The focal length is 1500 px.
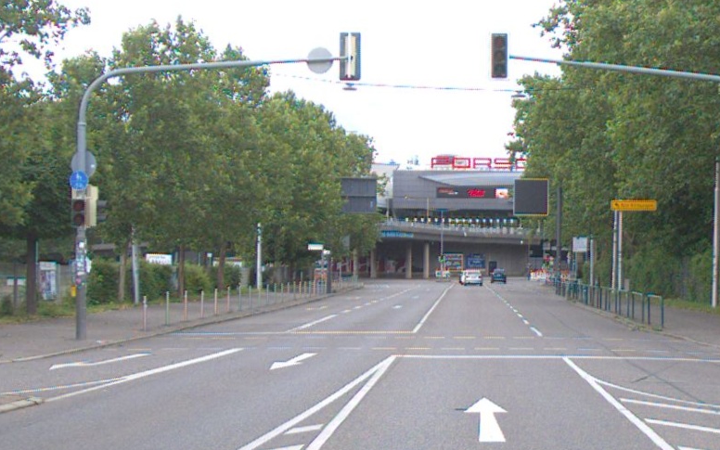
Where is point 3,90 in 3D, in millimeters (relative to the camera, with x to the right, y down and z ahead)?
(-8832, -3194, 38613)

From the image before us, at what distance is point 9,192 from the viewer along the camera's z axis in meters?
37.9

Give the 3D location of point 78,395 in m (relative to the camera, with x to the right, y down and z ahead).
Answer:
(-3.50, 2.05, 19.17)

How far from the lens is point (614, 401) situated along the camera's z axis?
1806cm

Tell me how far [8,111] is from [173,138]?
21.5 metres

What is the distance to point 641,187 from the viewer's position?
59.8 metres

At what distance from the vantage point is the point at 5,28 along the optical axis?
130 feet

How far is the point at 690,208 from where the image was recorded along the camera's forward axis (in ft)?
209

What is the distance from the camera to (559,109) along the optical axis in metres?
71.8

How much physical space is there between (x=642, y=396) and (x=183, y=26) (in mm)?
38509

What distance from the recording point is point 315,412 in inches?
663

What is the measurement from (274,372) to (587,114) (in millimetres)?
47597

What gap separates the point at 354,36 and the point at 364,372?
12.1m

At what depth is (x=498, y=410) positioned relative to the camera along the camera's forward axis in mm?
16948

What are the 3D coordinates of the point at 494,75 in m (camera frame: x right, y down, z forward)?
(2.98, -3.15, 33.12)

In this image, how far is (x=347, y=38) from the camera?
33909 mm

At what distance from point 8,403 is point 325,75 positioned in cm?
1730

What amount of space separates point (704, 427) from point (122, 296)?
42194mm
